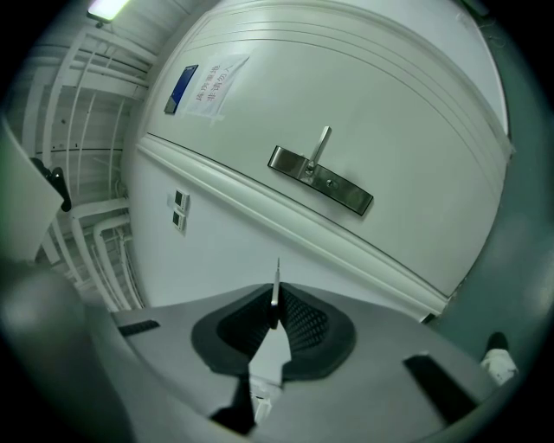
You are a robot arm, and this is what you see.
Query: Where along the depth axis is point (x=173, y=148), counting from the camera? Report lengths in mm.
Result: 479 mm
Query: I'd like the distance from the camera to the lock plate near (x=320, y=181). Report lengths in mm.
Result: 360 mm
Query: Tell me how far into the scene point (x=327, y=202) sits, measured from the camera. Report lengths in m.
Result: 0.379 m
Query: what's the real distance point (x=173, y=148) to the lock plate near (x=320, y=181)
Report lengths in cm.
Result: 67.1 cm
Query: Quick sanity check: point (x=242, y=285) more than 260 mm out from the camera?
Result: yes
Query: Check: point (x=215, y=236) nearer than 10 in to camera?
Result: no
